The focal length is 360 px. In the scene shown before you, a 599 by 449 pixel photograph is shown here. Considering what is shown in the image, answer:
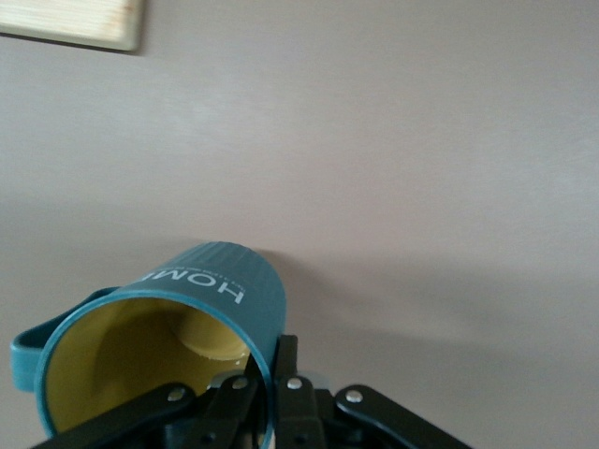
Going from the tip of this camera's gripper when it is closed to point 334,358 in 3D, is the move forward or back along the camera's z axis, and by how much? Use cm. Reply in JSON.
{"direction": "forward", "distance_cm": 9.0}

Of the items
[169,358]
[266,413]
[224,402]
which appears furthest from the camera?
[169,358]

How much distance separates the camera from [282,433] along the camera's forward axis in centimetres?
8.8

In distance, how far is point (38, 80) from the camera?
248 mm

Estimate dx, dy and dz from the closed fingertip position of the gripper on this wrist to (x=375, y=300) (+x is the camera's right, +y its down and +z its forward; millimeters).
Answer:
(61, -9, 84)

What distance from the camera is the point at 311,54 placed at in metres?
0.23

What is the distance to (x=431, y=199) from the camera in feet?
0.78

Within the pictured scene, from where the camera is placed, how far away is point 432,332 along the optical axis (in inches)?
9.74

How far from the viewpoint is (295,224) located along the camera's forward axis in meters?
0.25

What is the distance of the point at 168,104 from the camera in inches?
9.60

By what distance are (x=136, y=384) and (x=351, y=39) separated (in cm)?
23.5

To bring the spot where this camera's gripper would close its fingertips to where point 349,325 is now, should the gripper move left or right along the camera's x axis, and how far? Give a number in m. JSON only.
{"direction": "right", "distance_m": 0.044}

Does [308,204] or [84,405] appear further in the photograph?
[308,204]

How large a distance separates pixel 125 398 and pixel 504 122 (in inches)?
10.46

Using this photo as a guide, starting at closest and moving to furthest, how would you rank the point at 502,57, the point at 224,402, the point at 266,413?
the point at 224,402
the point at 266,413
the point at 502,57

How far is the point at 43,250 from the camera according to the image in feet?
0.85

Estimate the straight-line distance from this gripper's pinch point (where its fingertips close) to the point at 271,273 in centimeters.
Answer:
6.1

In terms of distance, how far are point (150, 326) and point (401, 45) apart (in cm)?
23.0

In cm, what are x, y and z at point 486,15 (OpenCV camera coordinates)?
(11.5, -13.2, 22.5)

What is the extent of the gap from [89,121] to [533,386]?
0.36 metres

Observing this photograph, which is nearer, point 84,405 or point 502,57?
point 84,405

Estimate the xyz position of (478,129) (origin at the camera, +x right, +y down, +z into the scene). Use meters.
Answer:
(0.114, -0.062, 0.232)

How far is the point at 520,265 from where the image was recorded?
0.784 ft

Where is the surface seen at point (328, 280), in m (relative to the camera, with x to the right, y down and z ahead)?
(0.018, 0.037, 0.249)

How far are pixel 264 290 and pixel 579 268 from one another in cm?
21.1

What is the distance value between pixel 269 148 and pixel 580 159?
20.1 cm
